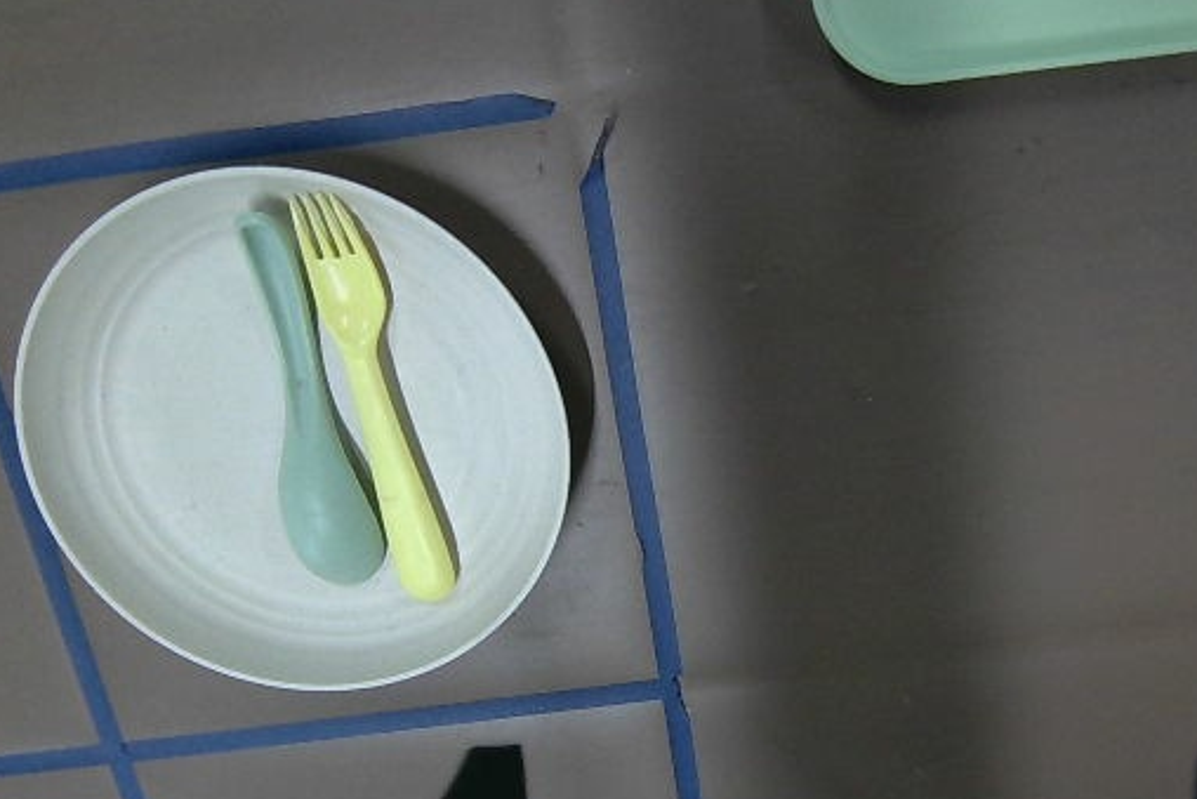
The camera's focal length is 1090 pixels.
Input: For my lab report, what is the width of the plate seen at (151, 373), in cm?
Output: 19.8 cm
